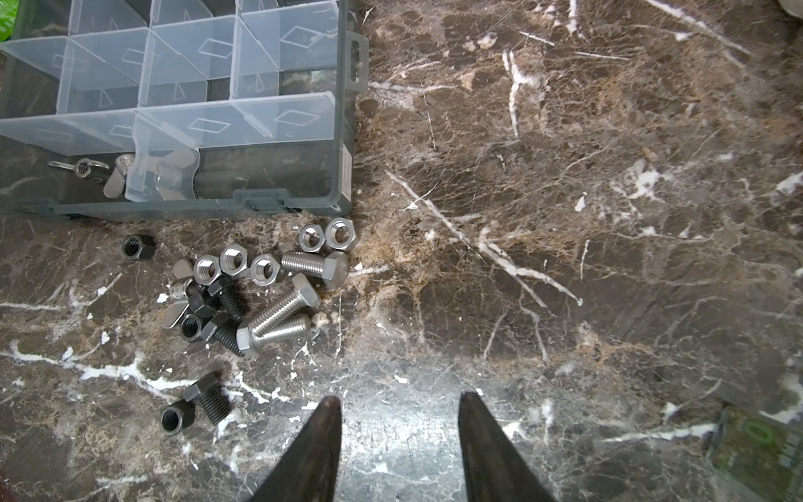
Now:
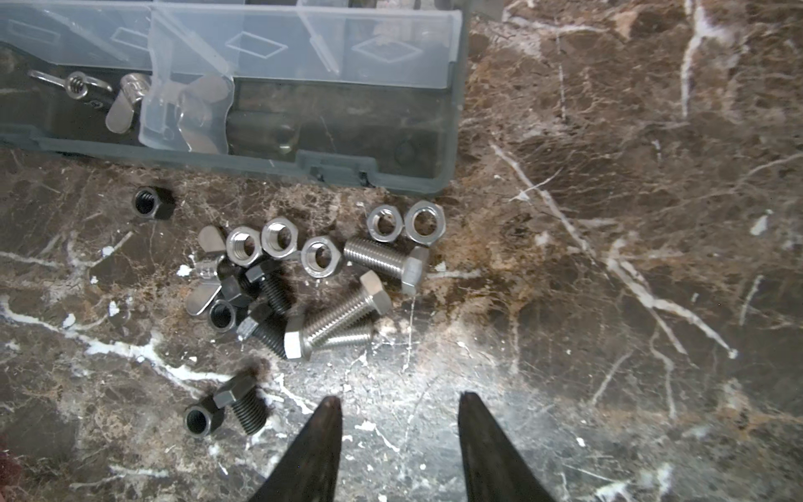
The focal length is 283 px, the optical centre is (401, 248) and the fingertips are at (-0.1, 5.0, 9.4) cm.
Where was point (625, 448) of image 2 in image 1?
[514, 391]
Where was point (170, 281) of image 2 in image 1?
[151, 308]
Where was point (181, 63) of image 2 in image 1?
[157, 144]
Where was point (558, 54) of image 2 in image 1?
[426, 105]
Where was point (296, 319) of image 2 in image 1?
[246, 320]
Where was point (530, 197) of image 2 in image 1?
[418, 206]
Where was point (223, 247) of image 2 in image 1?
[191, 273]
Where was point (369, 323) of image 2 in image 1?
[305, 317]
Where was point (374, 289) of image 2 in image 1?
[301, 286]
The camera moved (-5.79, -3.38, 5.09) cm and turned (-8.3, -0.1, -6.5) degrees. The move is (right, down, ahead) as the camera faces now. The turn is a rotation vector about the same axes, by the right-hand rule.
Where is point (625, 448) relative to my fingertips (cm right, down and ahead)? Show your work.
In image 1: (514, 391)
Lens distortion: small
Without the rotation = (514, 391) rotated by (8.3, 0.1, 6.5) degrees = (494, 354)
Parallax in x = 494 - 625 = -131 px
Pixels from centre = 494 - 401 = 93 px
Depth = (focal length * move right - pixels from centre * move ahead) / parallax = (283 * (-5.79) - 93 * 5.09) / (-131) = (-1638.57 - 473.37) / (-131) = -2111.94 / (-131) = 16.1 cm
Right of the camera ≈ 12.8 cm
Down from the camera ≈ 10.7 cm
Offset = (right, down, depth) - fingertips = (12.8, 10.7, 16.1) - (-0.1, 5.0, 9.4) = (12.9, 5.7, 6.7) cm
Between the fingers? no
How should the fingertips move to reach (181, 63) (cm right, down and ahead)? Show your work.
In image 1: (157, 144)
Lens distortion: small
Without the rotation = (157, 144) rotated by (8.3, 0.1, 6.5) degrees = (156, 65)
Parallax in x = 156 - 181 = -25 px
Pixels from centre = 156 - 401 = -245 px
Depth = (focal length * move right - pixels from centre * move ahead) / parallax = (283 * (-5.79) - (-245) * 5.09) / (-25) = (-1638.57 - (-1247.05)) / (-25) = -391.52 / (-25) = 15.7 cm
Right of the camera ≈ -12.3 cm
Down from the camera ≈ -9.7 cm
Offset = (right, down, depth) - fingertips = (-12.3, -9.7, 15.7) - (-0.1, 5.0, 9.4) = (-12.2, -14.7, 6.3) cm
Between the fingers? no
